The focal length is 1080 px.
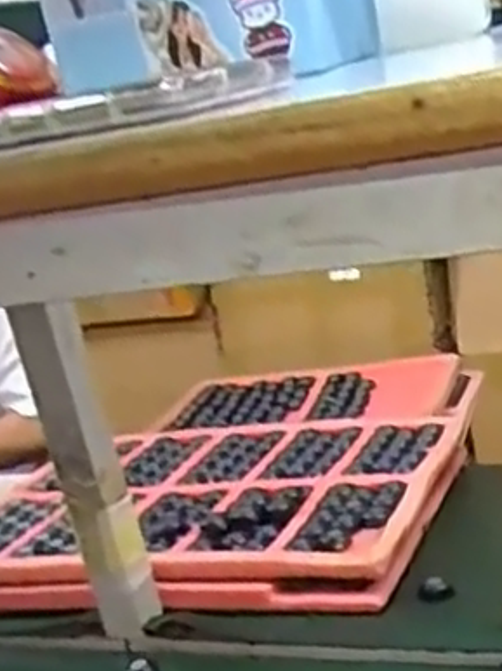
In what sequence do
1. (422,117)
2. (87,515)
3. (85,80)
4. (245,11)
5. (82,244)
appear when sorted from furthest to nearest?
(87,515) → (85,80) → (245,11) → (82,244) → (422,117)

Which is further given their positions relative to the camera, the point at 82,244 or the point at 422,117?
the point at 82,244

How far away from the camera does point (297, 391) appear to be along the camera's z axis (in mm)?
1816

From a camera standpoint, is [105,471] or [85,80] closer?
[85,80]

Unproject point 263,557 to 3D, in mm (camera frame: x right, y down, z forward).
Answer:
(10, 201, 965)

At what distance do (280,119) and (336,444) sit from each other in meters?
0.960

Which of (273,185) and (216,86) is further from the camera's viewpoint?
(216,86)

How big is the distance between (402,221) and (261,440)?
1.011 meters

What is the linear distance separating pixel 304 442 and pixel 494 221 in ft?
3.241

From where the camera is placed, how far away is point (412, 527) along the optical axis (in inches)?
39.12

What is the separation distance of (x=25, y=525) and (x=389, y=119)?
94.1 centimetres

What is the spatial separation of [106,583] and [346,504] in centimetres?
24.9

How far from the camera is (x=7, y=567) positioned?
43.53 inches

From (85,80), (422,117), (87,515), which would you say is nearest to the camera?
(422,117)

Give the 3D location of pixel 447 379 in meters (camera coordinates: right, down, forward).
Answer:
(0.327, 0.073, 1.781)

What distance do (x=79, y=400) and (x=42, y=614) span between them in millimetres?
287

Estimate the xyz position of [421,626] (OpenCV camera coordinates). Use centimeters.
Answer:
(14.1, 24.1, 86.9)

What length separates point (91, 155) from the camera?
0.323m

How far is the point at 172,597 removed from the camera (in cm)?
97.8

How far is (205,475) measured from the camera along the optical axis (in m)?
1.210

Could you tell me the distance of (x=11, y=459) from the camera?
5.729 ft

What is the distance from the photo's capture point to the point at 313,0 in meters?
0.467

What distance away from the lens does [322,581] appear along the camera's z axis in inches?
36.38
